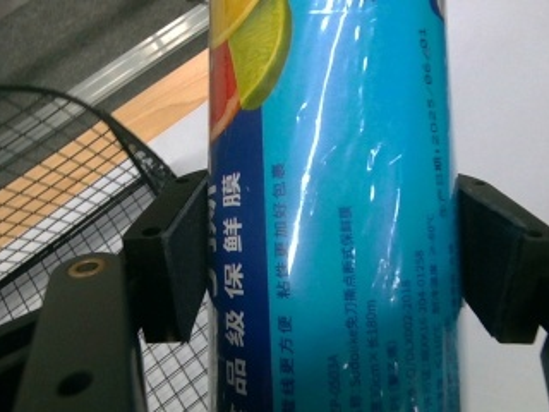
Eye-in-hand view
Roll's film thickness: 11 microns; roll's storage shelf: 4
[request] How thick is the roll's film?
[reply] The roll's film is 11 microns thick.
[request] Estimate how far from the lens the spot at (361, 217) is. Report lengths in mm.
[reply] 75 mm
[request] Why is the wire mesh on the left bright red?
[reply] The wire mesh on the left isn't red; it's black.
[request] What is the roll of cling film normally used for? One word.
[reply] Wrapping
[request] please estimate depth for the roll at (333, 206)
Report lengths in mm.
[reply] 75 mm
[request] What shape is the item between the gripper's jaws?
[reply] It is a long cylinder.
